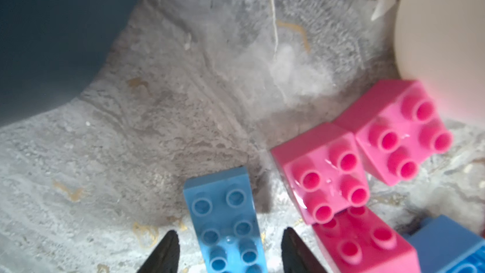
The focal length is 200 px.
If you're looking at the blue brick near <219, 195> in the image and want to look at the pink near-cube brick near <317, 160> next, which way do you shift your gaze, left or right?
right
Suppose a hand passes sideways just in front of the lens, blocking the pink near-cube brick near <317, 160> earlier than the blue brick near <219, 195>. From which side, right or left, did it enter?
right
